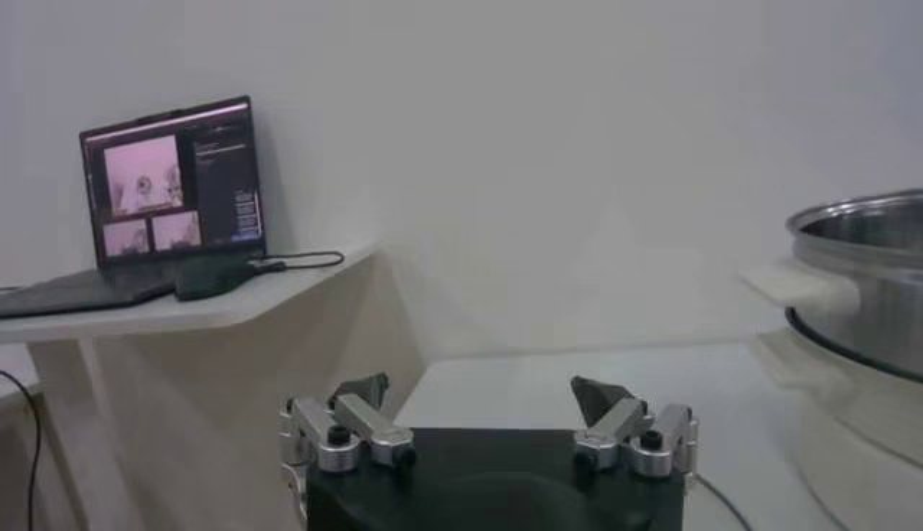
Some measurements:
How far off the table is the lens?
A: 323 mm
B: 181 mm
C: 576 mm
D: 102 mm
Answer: A
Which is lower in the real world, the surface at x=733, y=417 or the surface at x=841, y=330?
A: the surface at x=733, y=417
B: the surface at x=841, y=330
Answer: A
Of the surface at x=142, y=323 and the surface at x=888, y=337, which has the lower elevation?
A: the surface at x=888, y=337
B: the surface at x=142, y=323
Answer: A
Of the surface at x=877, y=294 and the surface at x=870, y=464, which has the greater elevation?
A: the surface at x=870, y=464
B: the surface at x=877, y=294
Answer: B
